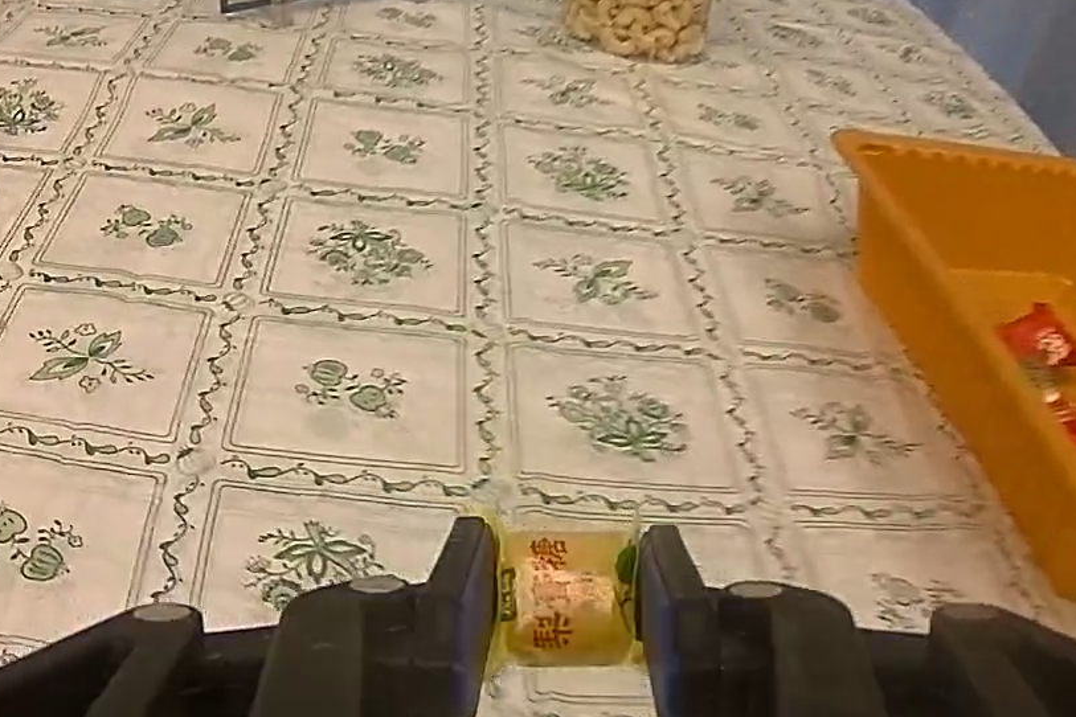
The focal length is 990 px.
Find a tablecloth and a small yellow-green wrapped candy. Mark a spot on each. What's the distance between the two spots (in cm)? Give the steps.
Tablecloth: pixel (135, 290), depth ≈ 37.0 cm
Small yellow-green wrapped candy: pixel (568, 597), depth ≈ 13.2 cm
Gap in the image plane ≈ 18.0 cm
Depth gap = 37.0 - 13.2 = 23.8 cm
Straight-line distance = sqrt(gap in the image plane^2 + depth gap^2) = sqrt(18.0^2 + 23.8^2) = 29.8 cm
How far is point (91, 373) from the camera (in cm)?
33.1
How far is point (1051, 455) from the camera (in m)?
0.32
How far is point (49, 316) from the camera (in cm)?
34.8
